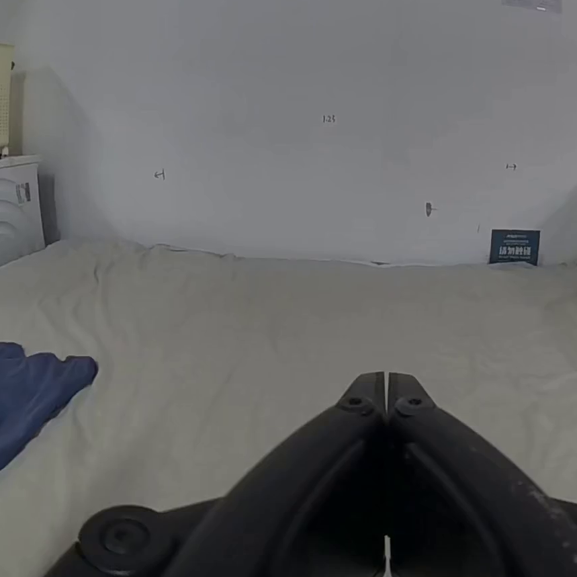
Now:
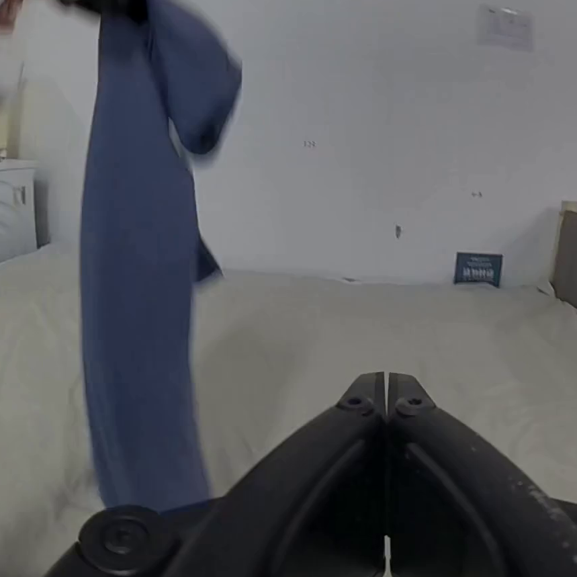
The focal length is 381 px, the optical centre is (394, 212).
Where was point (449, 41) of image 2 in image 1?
[473, 5]
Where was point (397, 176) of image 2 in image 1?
[425, 150]
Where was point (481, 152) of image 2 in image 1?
[513, 122]
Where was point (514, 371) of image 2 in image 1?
[571, 359]
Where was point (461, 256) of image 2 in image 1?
[496, 233]
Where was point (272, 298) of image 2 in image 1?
[295, 288]
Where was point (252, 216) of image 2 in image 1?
[269, 200]
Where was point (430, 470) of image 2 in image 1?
on the gripper
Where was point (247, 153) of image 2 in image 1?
[261, 133]
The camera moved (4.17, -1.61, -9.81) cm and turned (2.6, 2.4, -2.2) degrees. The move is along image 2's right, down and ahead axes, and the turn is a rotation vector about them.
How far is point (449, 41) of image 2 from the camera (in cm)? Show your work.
Same point in image 1: (473, 5)
Lens distortion: too large to triangulate
Estimated depth ≈ 127.6 cm
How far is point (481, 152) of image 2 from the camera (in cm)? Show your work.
Same point in image 1: (513, 122)
Lens distortion: too large to triangulate
Estimated depth ≈ 133.1 cm
